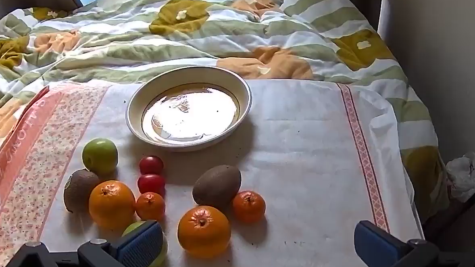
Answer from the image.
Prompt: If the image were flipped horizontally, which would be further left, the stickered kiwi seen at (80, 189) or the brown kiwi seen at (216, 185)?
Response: The brown kiwi.

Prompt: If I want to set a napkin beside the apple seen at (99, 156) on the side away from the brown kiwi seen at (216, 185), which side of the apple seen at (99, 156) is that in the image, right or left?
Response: Left.

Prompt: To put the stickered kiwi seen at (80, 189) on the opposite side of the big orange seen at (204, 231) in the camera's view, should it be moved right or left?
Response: Right.

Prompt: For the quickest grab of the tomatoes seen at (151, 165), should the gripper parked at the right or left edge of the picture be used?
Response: Left.

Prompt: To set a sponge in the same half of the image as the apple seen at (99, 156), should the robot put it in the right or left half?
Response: Left.

